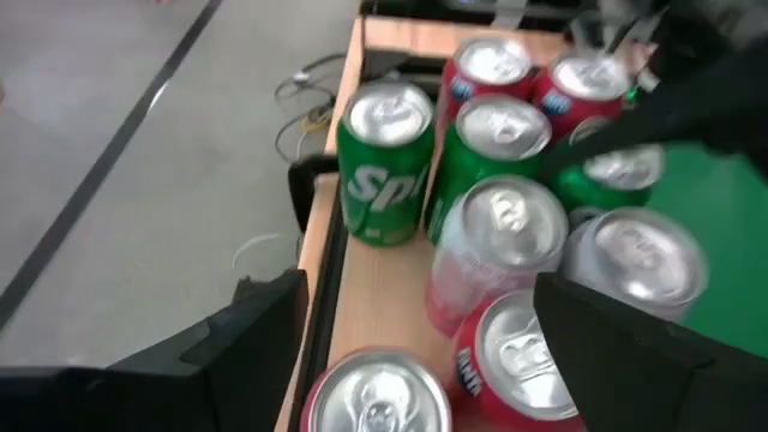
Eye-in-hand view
Relative to where the hand is now, is the red can @ <508, 376> left or right?
Answer: right
Gripper needs to go left or right to reach the Sprite can @ <499, 132>?
Answer: right
Give the along-axis distance from the fingertip plane to the red can @ <508, 376>.
Answer: 2.9 cm
How deep is the Sprite can @ <499, 132> relative to the fingertips, in the gripper's pointing direction?
Answer: 13.7 cm
